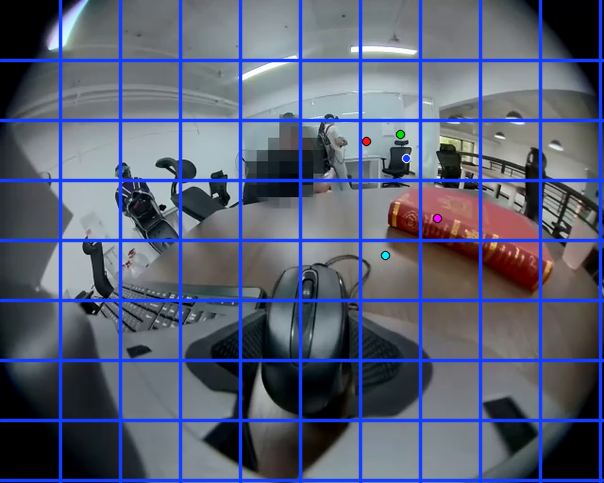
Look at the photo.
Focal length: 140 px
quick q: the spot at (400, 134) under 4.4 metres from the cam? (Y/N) Y
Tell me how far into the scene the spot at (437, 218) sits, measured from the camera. 0.15 metres
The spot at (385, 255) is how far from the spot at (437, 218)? 0.09 metres
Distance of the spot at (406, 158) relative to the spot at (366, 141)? 1.04 metres
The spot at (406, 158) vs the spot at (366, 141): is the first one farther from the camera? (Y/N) N
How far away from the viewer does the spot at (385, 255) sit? 0.18 metres
